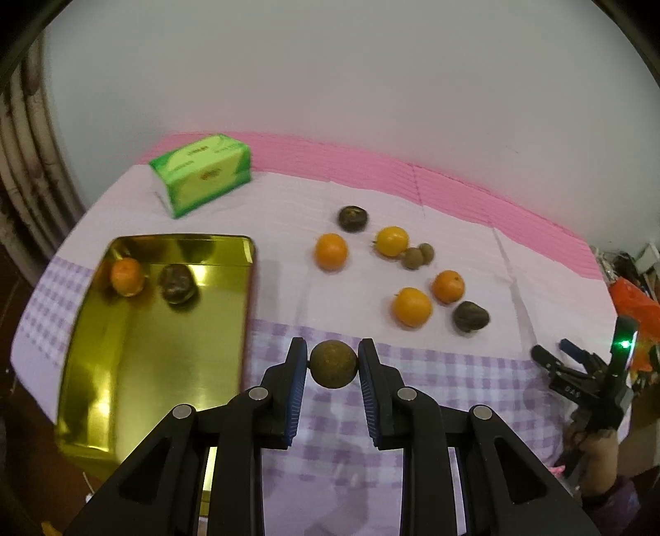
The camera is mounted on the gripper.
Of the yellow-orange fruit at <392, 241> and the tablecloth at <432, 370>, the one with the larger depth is the yellow-orange fruit.
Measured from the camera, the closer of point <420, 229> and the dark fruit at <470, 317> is the dark fruit at <470, 317>.
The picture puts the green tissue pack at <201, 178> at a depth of twenty-nine centimetres.
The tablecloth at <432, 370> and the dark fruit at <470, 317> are seven centimetres apart.
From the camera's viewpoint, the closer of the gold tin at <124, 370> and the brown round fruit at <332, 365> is the brown round fruit.
